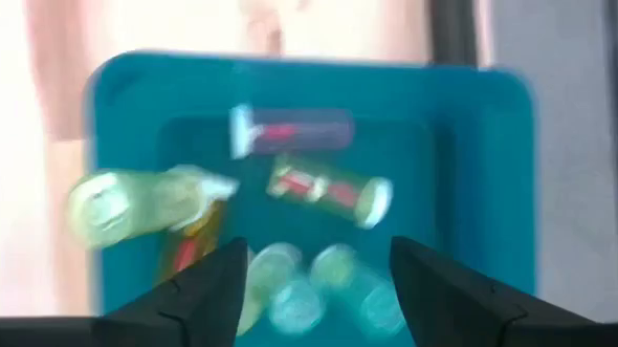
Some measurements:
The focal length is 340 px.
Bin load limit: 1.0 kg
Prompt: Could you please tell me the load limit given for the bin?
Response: 1.0 kg

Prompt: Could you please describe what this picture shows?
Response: A blurry view from above shows several small bottle-like containers in and over a blue bin, with dark gripper fingers at the bottom edge.

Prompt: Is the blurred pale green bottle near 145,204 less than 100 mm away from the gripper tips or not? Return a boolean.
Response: True

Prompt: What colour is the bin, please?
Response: The bin is blue.

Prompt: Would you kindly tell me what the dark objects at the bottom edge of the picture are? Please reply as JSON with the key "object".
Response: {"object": "gripper fingers"}

